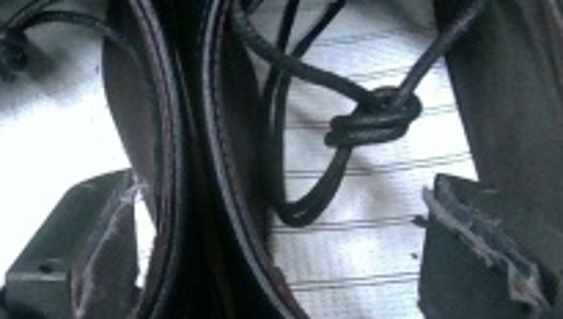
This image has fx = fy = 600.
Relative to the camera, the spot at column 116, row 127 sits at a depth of 19.4 centimetres.
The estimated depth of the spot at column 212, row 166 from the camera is 11.7 centimetres.
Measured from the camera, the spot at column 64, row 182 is 18.7 centimetres away.
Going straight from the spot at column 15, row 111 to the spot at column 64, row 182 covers 3.0 centimetres.
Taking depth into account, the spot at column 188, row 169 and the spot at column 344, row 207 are 6.9 centimetres apart.
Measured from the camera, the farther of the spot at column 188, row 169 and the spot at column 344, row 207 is the spot at column 344, row 207.
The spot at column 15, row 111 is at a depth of 19.1 centimetres.
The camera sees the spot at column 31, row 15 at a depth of 17.4 centimetres.
